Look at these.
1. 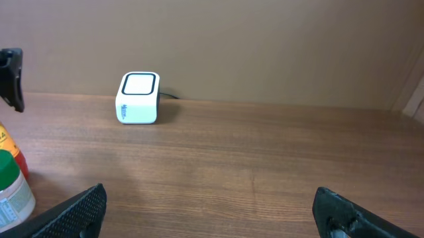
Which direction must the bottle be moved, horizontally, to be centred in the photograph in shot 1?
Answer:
right
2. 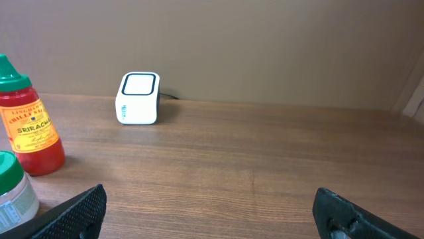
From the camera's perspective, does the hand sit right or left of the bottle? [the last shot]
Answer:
right
